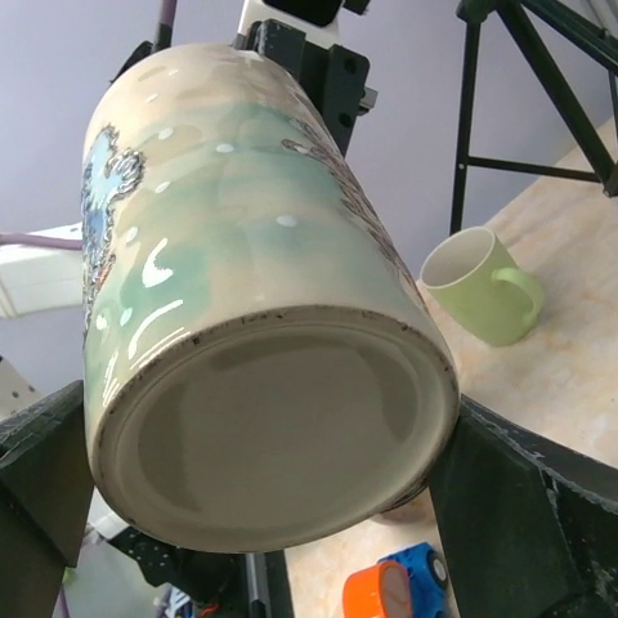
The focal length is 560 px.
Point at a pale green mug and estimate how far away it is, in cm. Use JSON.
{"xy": [489, 295], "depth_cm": 51.0}
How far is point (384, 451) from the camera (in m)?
0.116
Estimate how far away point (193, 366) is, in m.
0.091
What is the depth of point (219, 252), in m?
0.098
